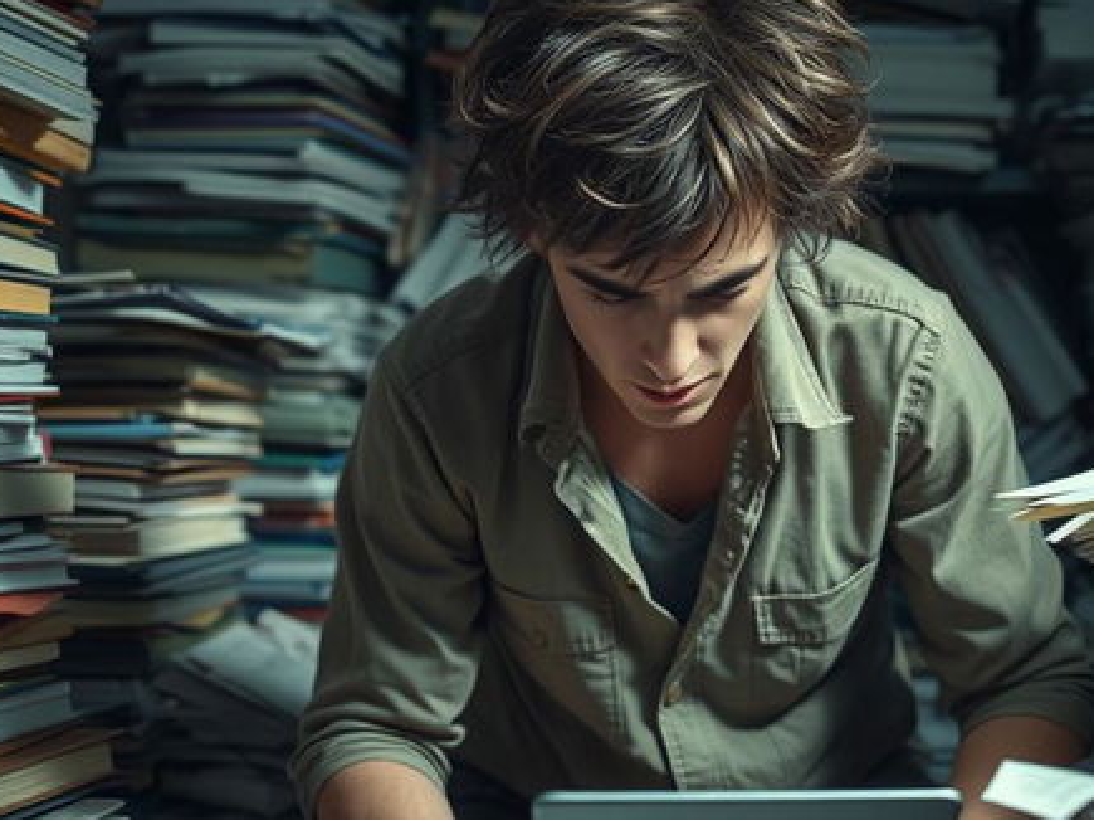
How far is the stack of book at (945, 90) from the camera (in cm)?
207.8
